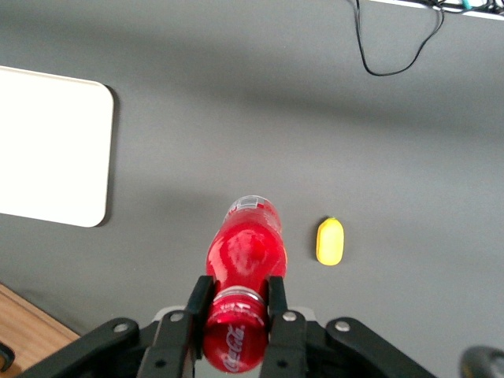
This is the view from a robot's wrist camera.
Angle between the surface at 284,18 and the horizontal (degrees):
0 degrees
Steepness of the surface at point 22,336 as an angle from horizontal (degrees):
76 degrees
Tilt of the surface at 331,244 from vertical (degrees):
89 degrees
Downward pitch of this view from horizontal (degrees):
80 degrees
